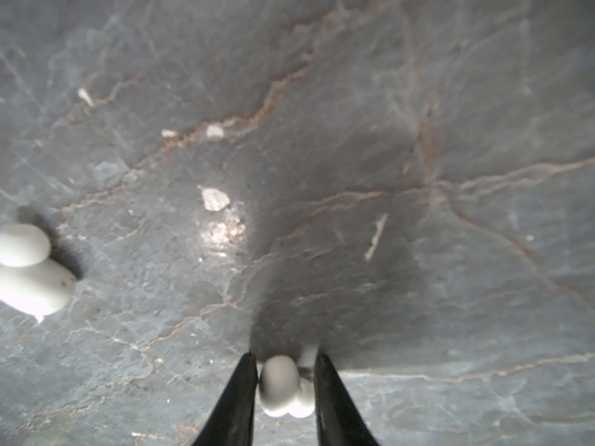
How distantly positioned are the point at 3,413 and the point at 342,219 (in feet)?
0.78

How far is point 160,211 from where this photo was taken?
0.233 ft

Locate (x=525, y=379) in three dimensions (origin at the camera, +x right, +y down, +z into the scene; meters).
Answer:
(0.081, 0.052, 0.093)

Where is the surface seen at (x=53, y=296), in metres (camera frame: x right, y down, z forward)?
(-0.077, 0.022, 0.075)

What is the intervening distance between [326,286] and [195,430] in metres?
0.12

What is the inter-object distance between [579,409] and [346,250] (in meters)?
0.11

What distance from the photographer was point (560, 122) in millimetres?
55

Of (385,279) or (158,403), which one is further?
(158,403)

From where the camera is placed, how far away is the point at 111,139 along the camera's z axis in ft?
0.20

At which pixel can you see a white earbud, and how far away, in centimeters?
(278, 381), 8.9 centimeters

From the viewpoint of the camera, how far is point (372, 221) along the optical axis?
0.223 ft

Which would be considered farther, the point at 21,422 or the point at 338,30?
the point at 21,422

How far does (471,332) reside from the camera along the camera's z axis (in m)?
0.08

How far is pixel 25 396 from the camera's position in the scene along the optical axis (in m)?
0.13

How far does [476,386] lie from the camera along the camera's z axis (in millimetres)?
96

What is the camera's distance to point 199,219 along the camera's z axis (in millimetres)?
71

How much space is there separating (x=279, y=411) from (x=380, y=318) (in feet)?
0.16

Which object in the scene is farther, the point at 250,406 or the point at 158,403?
the point at 158,403
